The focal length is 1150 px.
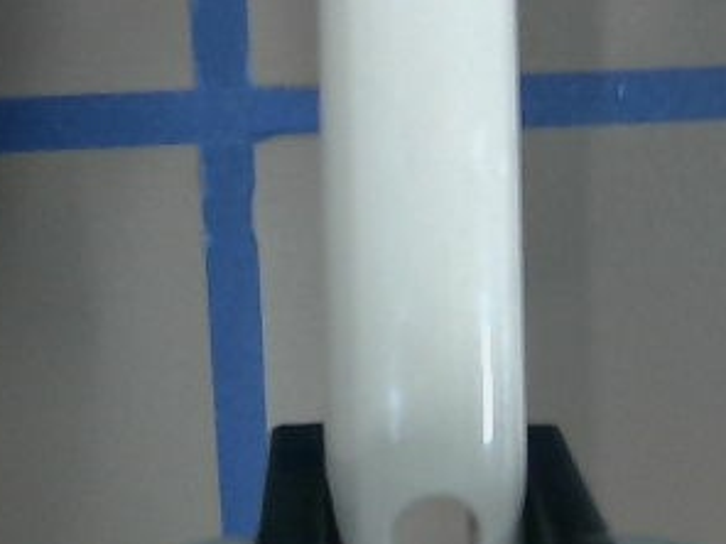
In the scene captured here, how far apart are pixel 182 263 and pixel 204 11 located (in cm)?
4.7

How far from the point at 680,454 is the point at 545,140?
0.241 feet

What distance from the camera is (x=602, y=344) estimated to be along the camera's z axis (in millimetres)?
227

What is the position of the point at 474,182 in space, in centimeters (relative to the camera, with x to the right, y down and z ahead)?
(1.4, -1.1, 14.1)

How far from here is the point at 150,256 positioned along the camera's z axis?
0.695 feet

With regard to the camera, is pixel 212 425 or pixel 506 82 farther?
pixel 212 425

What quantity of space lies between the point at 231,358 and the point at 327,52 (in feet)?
0.295

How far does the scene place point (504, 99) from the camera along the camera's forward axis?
0.471ft

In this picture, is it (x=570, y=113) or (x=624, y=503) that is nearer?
(x=570, y=113)

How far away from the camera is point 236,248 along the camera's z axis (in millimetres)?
213

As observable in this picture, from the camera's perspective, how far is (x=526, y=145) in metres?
0.212

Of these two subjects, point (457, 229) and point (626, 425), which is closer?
point (457, 229)

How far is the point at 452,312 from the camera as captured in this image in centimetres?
14.0

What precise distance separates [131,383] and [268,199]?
0.045 m

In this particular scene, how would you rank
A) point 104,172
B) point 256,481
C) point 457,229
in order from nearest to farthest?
point 457,229 → point 104,172 → point 256,481

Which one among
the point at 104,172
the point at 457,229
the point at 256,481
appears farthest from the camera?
the point at 256,481

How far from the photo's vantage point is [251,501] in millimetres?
232

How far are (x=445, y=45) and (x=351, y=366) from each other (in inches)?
1.61

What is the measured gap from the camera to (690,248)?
0.222 m

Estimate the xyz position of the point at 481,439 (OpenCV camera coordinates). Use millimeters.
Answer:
(14, 20, 141)

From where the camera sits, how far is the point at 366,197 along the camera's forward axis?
141mm

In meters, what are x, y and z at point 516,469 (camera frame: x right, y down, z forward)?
(0.019, 0.024, 0.143)

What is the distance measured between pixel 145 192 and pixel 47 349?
3.6cm
